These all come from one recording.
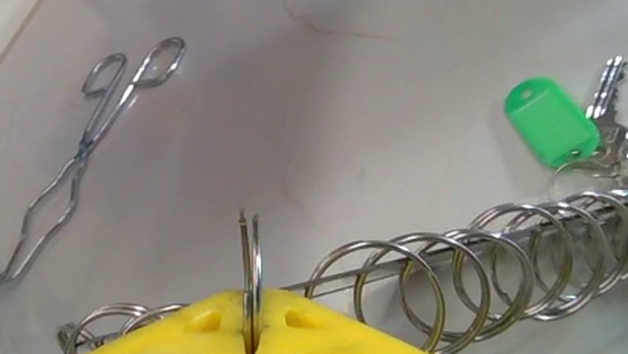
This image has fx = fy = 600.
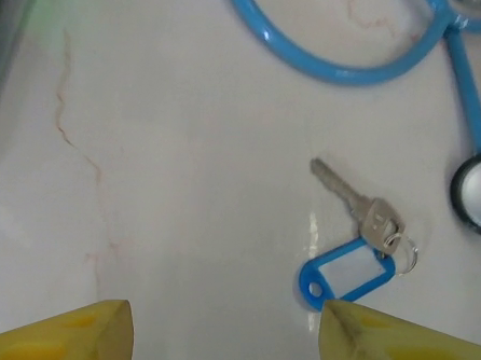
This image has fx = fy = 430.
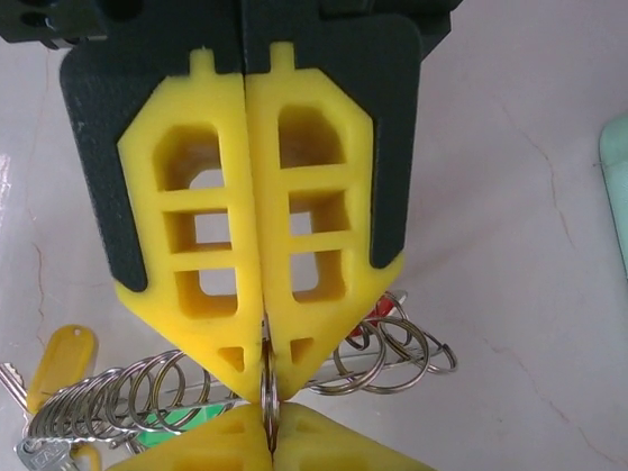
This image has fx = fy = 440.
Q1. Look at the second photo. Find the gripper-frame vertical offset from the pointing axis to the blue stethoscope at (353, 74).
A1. up by 21 millimeters

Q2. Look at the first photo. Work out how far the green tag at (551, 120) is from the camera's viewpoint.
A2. about 223 millimeters

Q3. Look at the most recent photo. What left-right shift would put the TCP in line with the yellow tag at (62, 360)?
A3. left by 106 millimeters

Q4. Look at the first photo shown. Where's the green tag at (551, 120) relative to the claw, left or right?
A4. right

